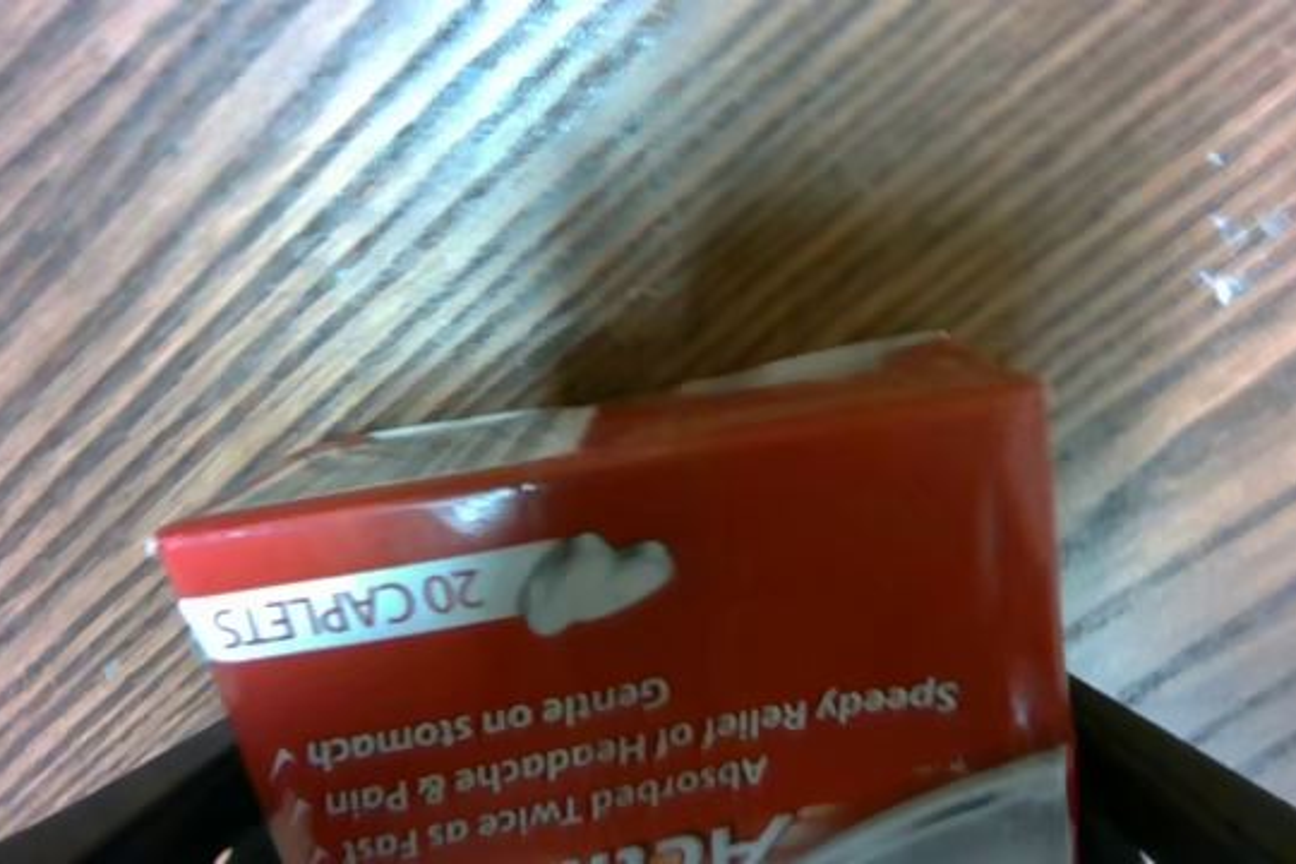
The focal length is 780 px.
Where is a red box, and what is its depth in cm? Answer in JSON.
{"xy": [632, 627], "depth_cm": 5.9}
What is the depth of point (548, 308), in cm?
8.5
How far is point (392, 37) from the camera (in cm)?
7.7
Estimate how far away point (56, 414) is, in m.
0.089
